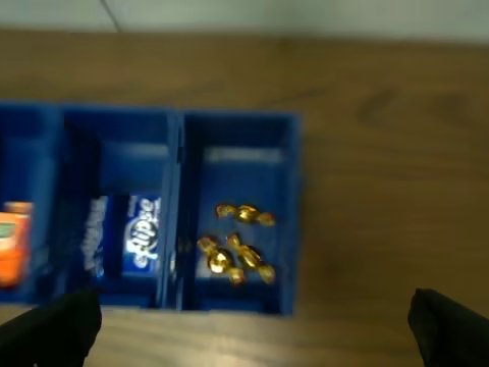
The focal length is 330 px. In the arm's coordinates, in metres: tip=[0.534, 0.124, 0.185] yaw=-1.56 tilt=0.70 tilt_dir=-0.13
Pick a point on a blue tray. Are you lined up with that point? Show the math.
Blue tray: at (178, 133)
Spot straight below the gripper: (253, 239)
Offset right in the picture ≈ -0.052 m
Offset up in the picture ≈ 0.078 m
Picture right, in the arm's axes = (cos(yaw), sin(yaw)) = (cos(-1.56), sin(-1.56)) = (0.011, -1.000)
Picture up, in the arm's axes = (-sin(yaw), cos(yaw)) = (1.000, 0.011)
Move = offset right × picture right + offset up × picture up = -0.052 × (0.011, -1.000) + 0.078 × (1.000, 0.011) = (0.077, 0.053) m
New position = tip + move = (0.534, 0.124) + (0.077, 0.053) = (0.611, 0.177) m
Length of the move = √(0.077² + 0.053²) = 0.093 m
Lined up (within 0.02 m)? 0.093 ≥ 0.02, so no
